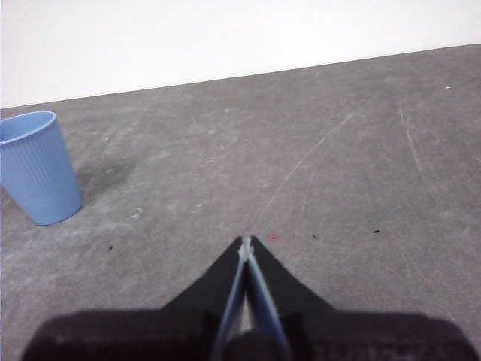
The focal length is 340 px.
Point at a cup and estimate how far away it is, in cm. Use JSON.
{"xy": [37, 174], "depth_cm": 34.0}
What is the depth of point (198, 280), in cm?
9.3
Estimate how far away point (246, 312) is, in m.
0.24
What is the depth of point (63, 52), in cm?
73.5
